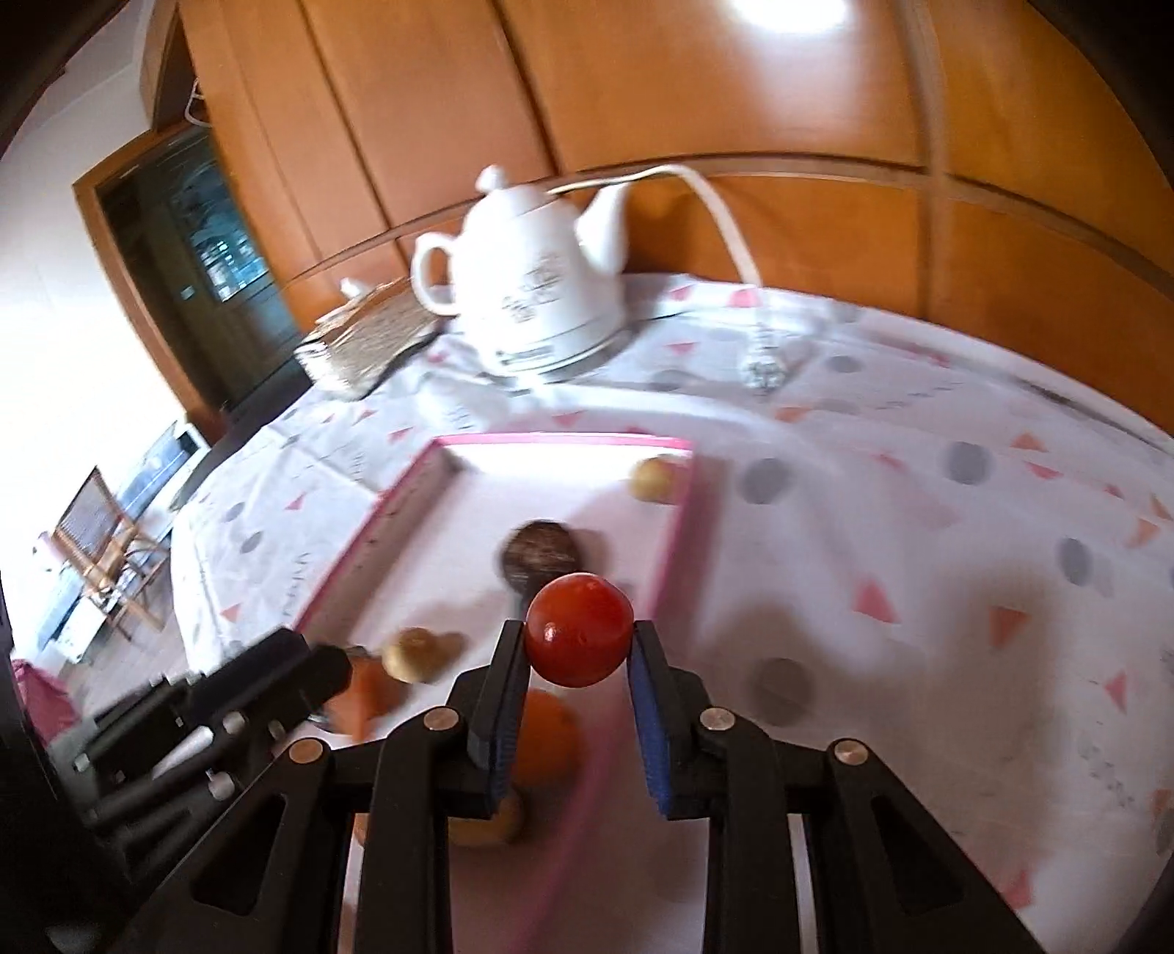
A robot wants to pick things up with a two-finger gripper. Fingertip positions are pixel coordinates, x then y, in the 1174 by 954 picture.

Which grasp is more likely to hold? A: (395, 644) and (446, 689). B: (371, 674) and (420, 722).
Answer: A

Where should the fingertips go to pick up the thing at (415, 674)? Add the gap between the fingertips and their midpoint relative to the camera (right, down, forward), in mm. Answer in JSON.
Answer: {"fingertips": [[409, 724], [431, 605]], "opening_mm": 68, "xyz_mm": [-78, 75, 208]}

